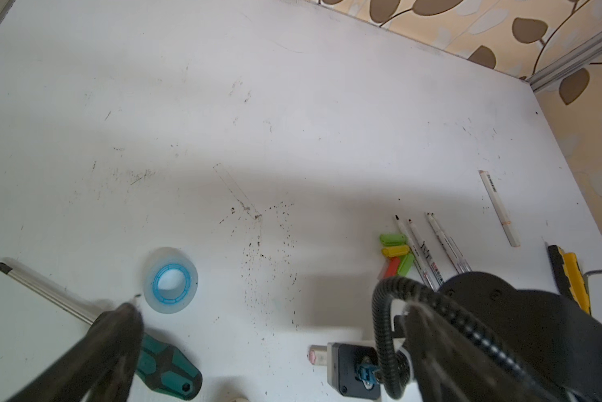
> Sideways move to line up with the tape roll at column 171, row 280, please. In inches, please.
4.2in to the left, approximately.
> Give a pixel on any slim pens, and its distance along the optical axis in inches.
column 431, row 255, 16.1in
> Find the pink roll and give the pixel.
No pink roll in view, so I can't say.
